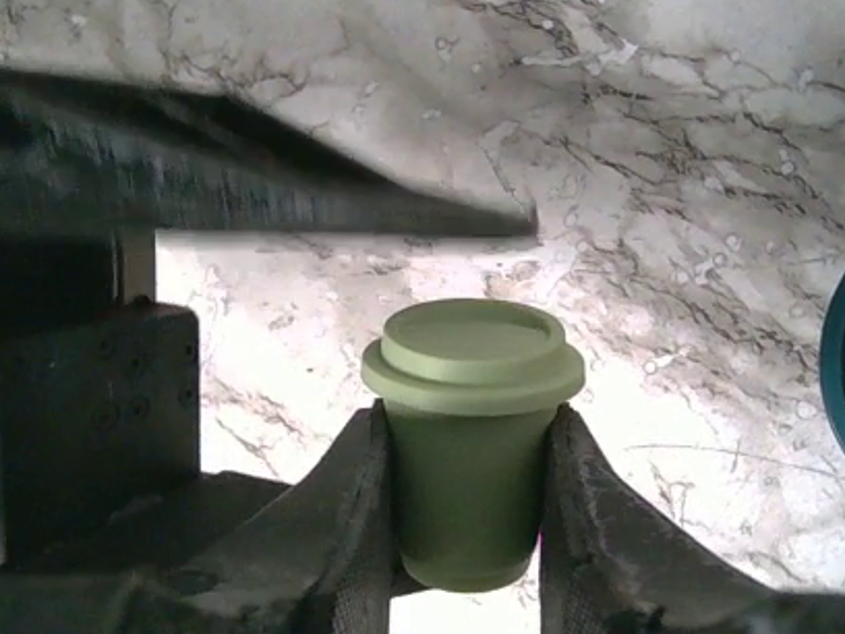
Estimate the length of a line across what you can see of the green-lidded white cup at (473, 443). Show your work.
Actual size ≈ 5.0 cm
Endpoints: (473, 301), (473, 591)
Apparent size = 591 − 301 = 290 px
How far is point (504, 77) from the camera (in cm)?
33.7
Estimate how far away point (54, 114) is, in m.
0.111
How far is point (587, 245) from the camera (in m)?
0.320
